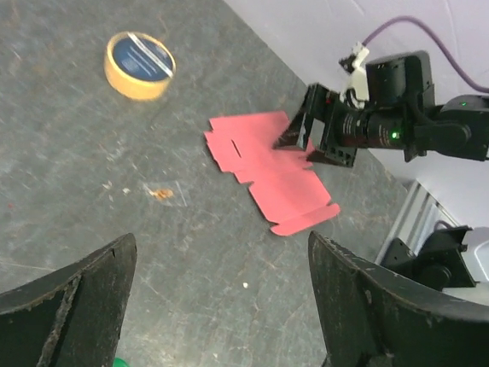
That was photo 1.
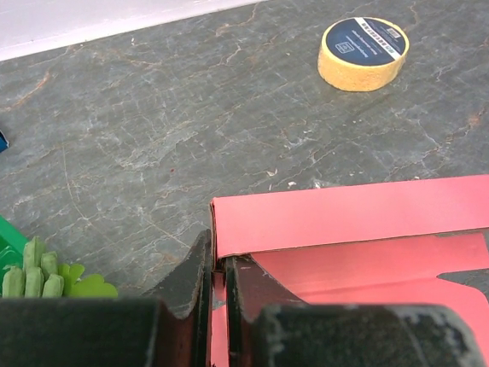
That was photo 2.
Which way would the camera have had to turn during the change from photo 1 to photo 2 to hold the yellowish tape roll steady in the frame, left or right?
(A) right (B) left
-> (A) right
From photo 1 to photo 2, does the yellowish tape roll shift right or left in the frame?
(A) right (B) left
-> (A) right
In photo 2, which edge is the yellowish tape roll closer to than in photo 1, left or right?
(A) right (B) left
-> (A) right
